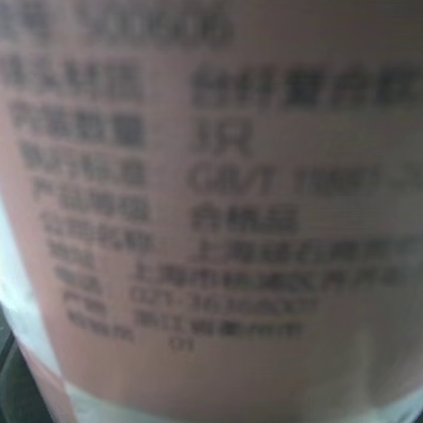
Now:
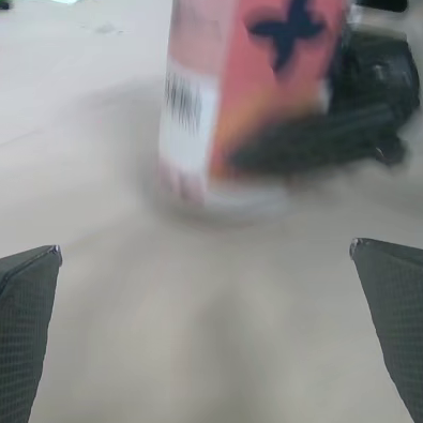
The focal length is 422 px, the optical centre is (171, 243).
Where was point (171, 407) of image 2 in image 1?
out of view
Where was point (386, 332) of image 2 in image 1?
on the gripper
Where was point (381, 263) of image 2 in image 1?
on the gripper
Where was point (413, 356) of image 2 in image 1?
on the gripper
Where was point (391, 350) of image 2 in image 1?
on the gripper
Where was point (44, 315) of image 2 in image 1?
on the gripper
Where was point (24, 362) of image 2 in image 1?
on the gripper
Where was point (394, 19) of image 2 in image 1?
out of view
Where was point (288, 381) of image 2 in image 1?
out of view
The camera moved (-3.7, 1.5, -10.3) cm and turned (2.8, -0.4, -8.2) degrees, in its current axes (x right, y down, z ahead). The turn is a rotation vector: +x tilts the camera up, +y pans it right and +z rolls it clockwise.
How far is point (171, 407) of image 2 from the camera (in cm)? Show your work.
Match in image 1: out of view, so can't triangulate
Depth ≈ 14.7 cm
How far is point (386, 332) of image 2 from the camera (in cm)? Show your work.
Match in image 1: it moves with the camera, so can't triangulate
Depth ≈ 8.9 cm
